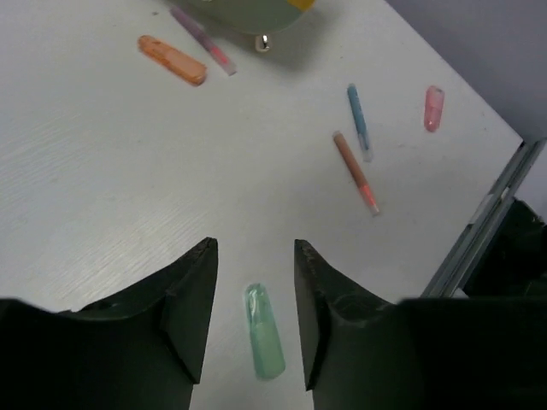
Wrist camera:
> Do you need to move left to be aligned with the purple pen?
Yep.
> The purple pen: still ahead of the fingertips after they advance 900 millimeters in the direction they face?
Nope.
